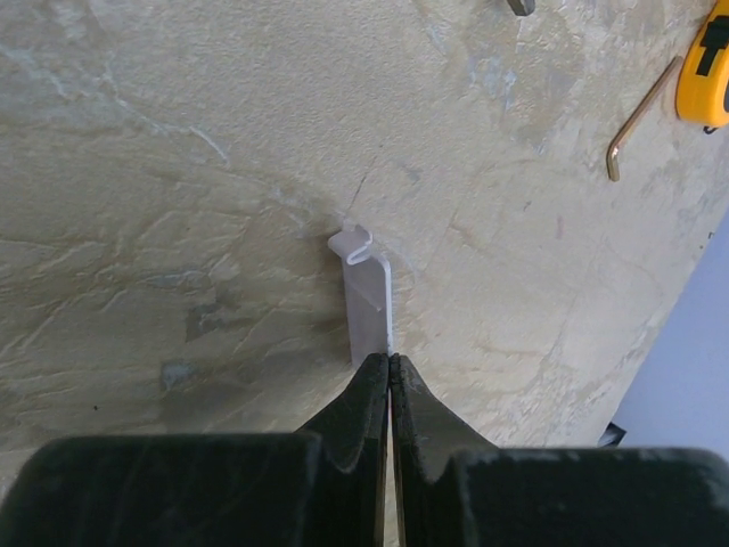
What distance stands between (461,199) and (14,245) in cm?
12.5

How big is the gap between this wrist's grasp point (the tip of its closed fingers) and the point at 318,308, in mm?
28

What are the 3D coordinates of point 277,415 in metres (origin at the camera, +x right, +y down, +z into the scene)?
(-0.027, 0.045, 0.159)

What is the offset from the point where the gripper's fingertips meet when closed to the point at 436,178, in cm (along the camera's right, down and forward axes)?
(1.5, -5.9, 1.0)

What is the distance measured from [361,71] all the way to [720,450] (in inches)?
20.02

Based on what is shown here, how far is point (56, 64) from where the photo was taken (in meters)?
0.087

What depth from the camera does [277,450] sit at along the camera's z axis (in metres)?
0.034

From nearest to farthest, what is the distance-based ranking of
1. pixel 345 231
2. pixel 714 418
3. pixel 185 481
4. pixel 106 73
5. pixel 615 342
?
pixel 185 481, pixel 106 73, pixel 345 231, pixel 615 342, pixel 714 418

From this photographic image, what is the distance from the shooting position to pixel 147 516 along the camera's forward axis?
31 mm

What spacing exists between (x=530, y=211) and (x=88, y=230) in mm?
161

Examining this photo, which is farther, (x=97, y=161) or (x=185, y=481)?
(x=97, y=161)

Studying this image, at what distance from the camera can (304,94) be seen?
0.383 ft

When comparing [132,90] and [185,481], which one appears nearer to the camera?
[185,481]

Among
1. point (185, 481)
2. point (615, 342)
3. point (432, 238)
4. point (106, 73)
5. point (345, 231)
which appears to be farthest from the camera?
point (615, 342)

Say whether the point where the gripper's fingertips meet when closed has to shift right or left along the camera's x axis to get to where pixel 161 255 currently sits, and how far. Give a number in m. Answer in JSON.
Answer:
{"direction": "left", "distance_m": 0.053}

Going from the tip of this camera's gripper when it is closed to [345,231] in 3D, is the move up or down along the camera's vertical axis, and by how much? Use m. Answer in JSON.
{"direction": "up", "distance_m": 0.040}

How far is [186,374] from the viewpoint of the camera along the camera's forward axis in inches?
5.14

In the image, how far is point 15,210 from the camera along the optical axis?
9.2cm

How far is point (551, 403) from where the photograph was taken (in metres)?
0.325

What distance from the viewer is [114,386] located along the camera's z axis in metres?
0.119

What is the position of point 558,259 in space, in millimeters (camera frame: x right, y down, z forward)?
(96, -7, 238)

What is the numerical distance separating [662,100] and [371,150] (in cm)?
18.4

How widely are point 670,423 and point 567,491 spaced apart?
54.7 cm

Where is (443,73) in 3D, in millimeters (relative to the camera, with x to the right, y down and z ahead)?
(23, -57, 140)

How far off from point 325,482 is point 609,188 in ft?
0.807

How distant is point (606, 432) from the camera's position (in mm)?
508
